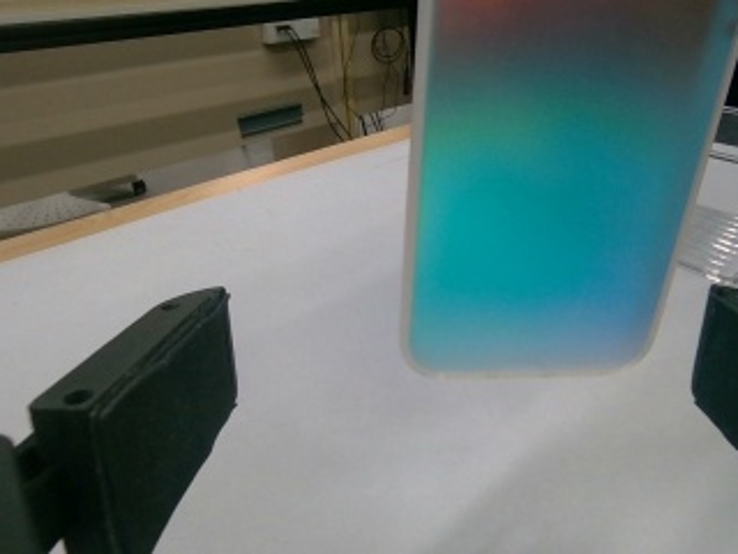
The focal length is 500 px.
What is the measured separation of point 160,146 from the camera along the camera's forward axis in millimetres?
1381

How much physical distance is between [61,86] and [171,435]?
1.388 m

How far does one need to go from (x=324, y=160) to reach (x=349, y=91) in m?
1.153

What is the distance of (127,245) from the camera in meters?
0.370

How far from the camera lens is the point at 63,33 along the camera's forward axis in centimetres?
91.0

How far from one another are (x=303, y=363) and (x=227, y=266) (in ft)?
0.380

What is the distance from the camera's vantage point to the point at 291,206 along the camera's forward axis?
41.0 centimetres

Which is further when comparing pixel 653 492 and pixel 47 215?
pixel 47 215

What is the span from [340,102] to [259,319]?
145.9cm

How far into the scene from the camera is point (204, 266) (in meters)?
0.337

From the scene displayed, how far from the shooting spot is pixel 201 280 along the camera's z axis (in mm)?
324

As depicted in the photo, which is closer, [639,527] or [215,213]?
[639,527]

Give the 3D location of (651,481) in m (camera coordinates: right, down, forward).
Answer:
(0.104, 0.075, 0.175)

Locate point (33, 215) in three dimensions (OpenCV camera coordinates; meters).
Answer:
(-1.061, -0.194, 1.668)

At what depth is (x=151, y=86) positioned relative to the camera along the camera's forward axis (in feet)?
4.283

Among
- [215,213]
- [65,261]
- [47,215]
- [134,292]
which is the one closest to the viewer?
[134,292]

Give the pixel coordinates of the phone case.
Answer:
(547, 185)

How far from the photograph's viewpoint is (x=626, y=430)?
196 mm
